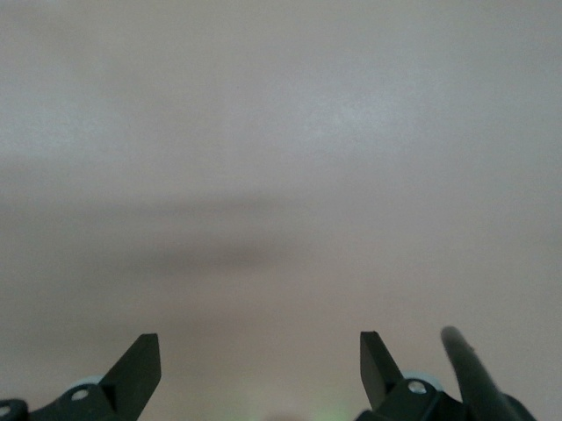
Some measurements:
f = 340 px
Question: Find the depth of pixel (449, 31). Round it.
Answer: 22 in.

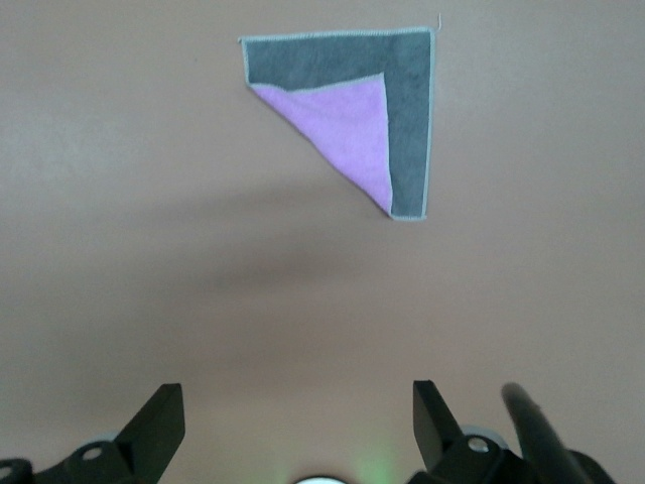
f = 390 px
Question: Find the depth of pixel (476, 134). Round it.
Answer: 20 in.

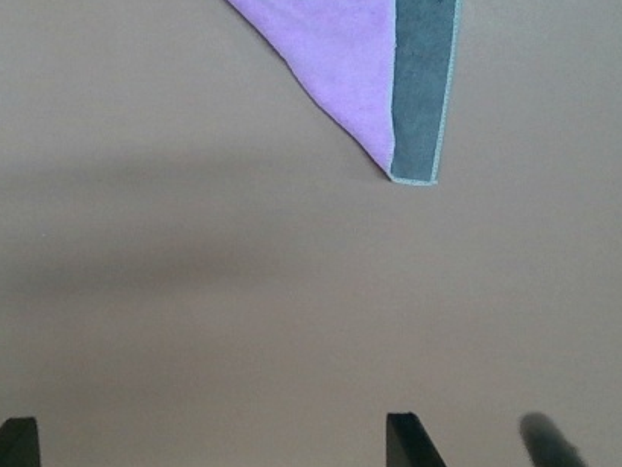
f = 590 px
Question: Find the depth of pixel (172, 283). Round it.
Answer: 24 in.

